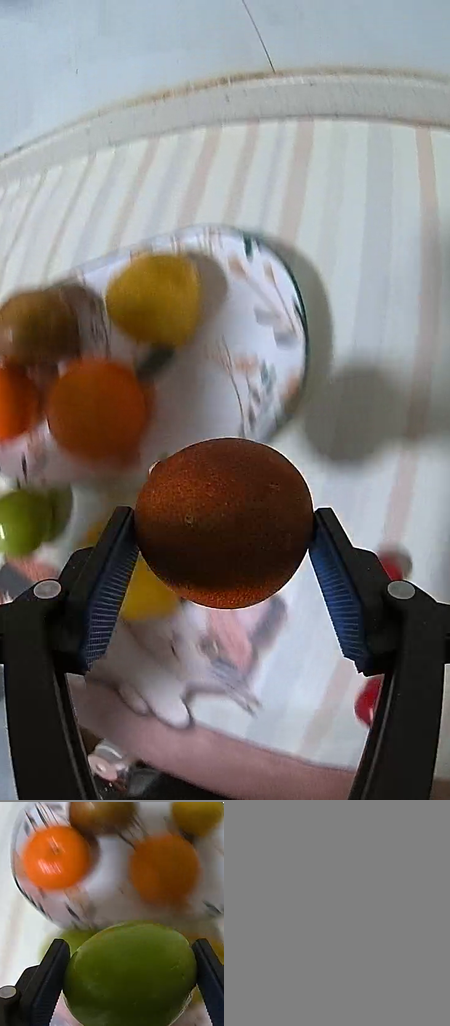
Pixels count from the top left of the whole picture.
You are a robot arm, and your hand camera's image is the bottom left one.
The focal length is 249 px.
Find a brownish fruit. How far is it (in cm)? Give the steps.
Position in the image: (101, 803)
Opposite edges: (68, 803), (136, 803)
Span in pixels = 136 - 68 = 68 px
Real span: about 6.0 cm
Depth = focal length * real span / span in pixels = 249 * 6.0 / 68 = 22.0 cm
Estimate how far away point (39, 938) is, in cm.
23.2
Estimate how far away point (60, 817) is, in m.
0.256
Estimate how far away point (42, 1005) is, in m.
0.071
